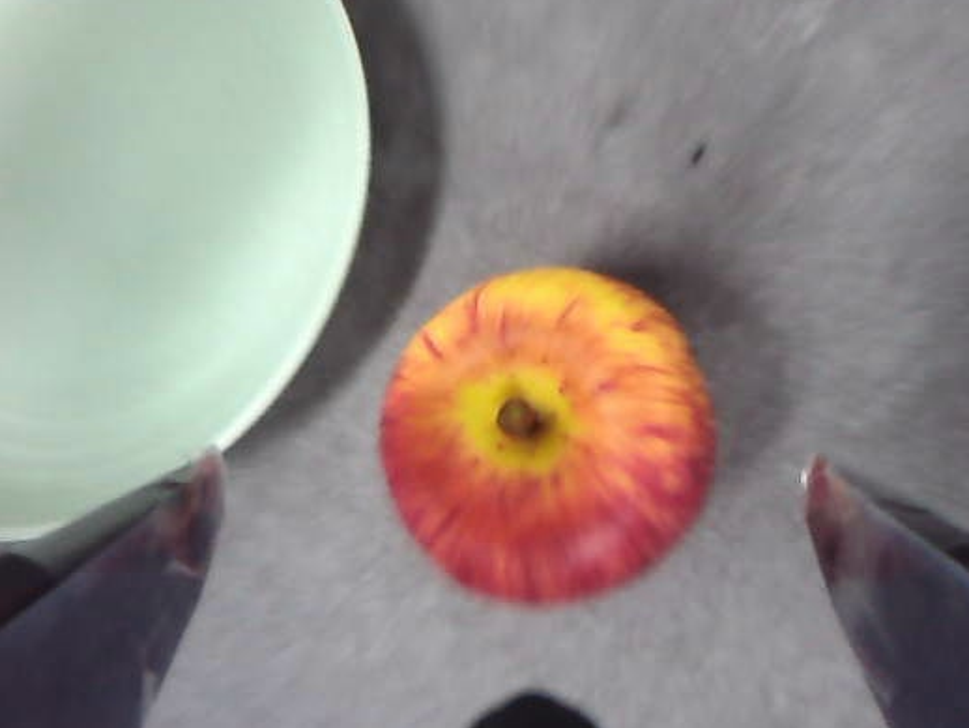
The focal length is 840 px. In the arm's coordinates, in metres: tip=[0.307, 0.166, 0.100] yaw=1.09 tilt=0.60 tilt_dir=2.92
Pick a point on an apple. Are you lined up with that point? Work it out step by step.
Apple: pixel (547, 429)
Where the gripper would land if lowered straight down: (541, 480)
Gap right in the image ≈ 0.001 m
Gap up in the image ≈ 0.009 m
Image right, in the arm's axes = (cos(yaw), sin(yaw)) = (cos(1.09), sin(1.09)) = (0.462, 0.887)
Image up, in the arm's axes = (-sin(yaw), cos(yaw)) = (-0.887, 0.462)
Move = gap right × image right + gap up × image up = 0.001 × (0.462, 0.887) + 0.009 × (-0.887, 0.462) = (-0.008, 0.005) m
New position = tip + move = (0.307, 0.166) + (-0.008, 0.005) = (0.299, 0.171) m
Distance to move = √((-0.008)² + 0.005²) = 0.009 m
Lined up (within 0.02 m)? 0.009 < 0.02, so yes
